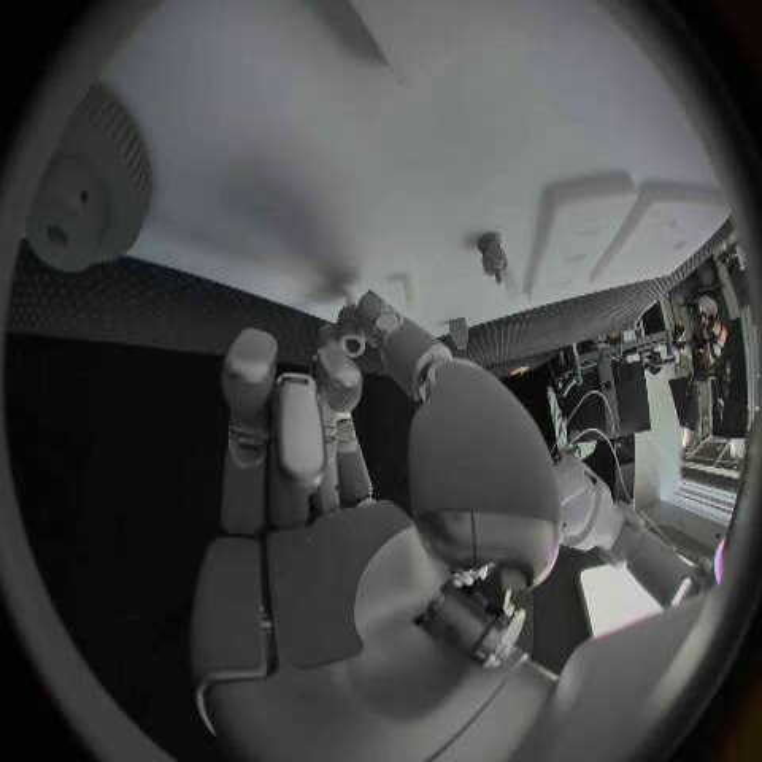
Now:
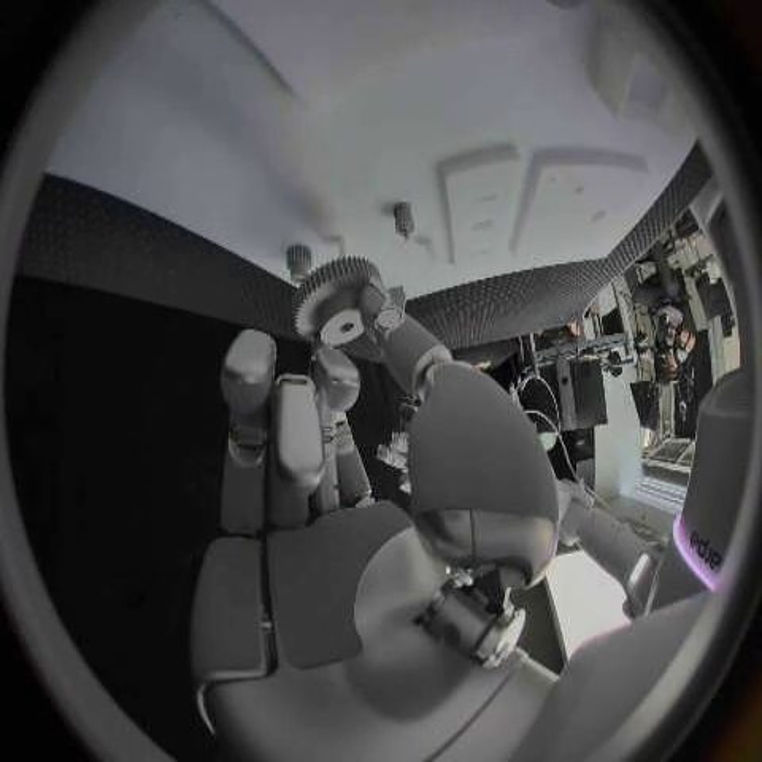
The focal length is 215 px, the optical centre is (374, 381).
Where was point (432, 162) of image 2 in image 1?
[539, 187]
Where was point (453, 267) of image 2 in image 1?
[527, 296]
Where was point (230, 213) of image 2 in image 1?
[261, 255]
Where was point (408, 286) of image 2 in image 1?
[473, 316]
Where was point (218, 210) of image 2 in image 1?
[242, 253]
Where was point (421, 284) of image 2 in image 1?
[486, 314]
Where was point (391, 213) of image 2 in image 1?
[474, 246]
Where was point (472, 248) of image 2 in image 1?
[553, 280]
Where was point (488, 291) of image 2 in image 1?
[550, 312]
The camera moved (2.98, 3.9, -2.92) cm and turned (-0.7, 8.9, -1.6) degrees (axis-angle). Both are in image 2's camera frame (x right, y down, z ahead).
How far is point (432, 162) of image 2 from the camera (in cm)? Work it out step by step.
Same point in image 1: (539, 187)
Lens distortion: too large to triangulate
Estimated depth ≈ 10.1 cm
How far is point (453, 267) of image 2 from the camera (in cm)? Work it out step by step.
Same point in image 1: (527, 296)
Lens distortion: too large to triangulate
Estimated depth ≈ 21.7 cm
